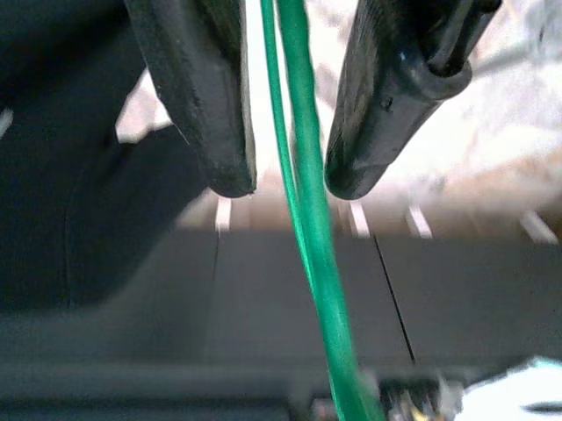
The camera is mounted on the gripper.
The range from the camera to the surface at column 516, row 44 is 74.7 centimetres.
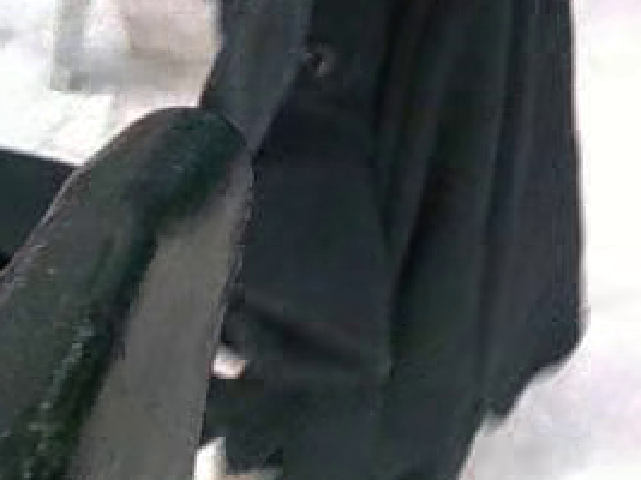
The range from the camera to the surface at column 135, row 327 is 7.0 centimetres.
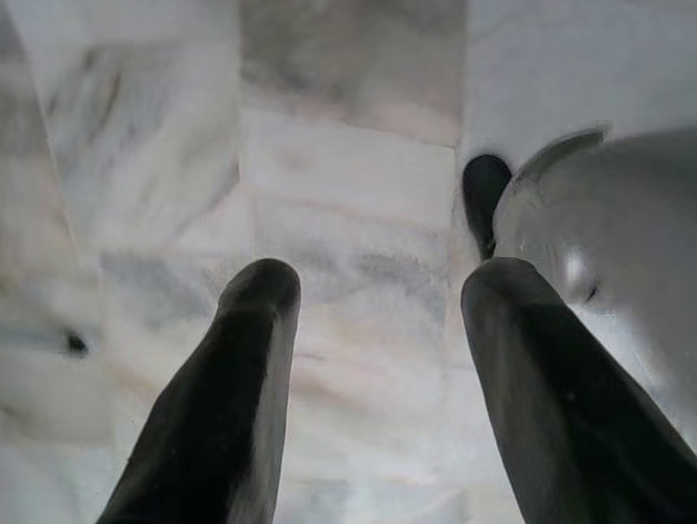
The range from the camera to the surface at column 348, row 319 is 62.1 centimetres.
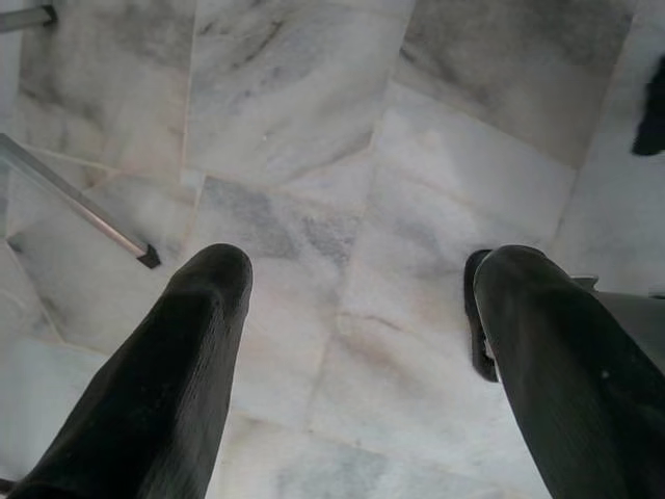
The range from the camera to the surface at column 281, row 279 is 62.4 centimetres.
